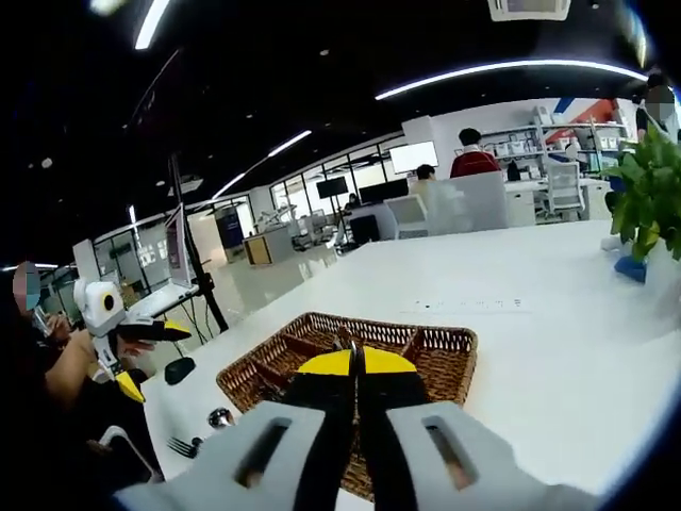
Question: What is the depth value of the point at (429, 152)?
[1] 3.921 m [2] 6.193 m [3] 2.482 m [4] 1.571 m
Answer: [3]

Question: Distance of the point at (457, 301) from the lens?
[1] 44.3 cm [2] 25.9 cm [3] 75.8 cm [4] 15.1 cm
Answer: [1]

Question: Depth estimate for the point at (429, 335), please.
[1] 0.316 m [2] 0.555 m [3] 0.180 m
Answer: [1]

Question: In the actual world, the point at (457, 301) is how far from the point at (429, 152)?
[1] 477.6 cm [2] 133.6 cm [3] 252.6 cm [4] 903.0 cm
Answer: [3]

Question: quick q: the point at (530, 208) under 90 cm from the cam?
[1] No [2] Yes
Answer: [1]

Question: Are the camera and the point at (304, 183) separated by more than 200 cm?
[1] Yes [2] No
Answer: [1]

